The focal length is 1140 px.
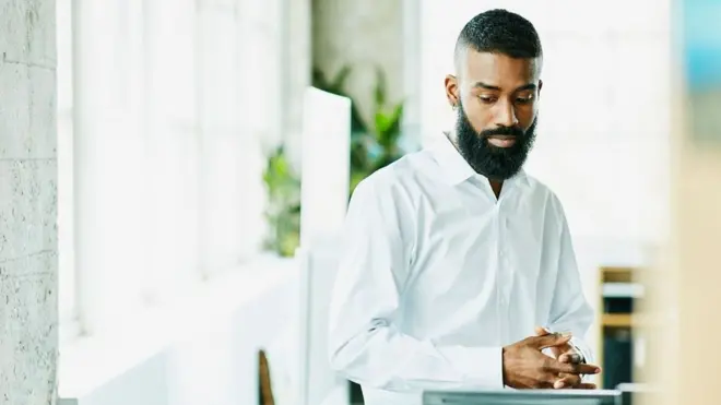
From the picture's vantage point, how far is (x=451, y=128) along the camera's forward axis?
90.0 inches

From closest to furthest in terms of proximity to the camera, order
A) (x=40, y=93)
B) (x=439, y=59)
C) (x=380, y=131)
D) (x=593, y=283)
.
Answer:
(x=40, y=93), (x=593, y=283), (x=439, y=59), (x=380, y=131)

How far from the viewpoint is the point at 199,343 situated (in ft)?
13.5

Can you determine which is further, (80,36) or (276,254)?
(276,254)

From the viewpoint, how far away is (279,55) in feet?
23.0

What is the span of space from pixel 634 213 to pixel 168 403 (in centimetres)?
370

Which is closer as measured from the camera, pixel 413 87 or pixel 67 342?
pixel 67 342

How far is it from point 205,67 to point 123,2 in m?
1.33

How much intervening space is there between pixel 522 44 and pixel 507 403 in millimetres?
1116

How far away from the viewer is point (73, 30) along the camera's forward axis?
3.52 meters

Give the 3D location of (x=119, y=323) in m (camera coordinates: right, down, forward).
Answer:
(-0.82, 0.41, 3.91)

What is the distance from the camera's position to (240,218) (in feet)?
20.1

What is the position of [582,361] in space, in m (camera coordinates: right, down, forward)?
(0.38, 0.27, 1.94)

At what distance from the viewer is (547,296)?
2.37 metres

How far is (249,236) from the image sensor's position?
626cm

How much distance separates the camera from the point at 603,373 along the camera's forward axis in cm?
399

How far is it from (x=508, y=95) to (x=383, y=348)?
21.6 inches

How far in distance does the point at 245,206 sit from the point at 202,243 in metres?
1.00

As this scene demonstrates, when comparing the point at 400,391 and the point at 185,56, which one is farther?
the point at 185,56

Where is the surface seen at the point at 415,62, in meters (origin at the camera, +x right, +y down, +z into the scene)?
(0.34, -0.85, 6.96)

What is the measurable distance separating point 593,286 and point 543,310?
1138 mm

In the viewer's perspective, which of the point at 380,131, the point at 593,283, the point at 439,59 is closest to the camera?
the point at 593,283

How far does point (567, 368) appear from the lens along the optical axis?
1917 millimetres
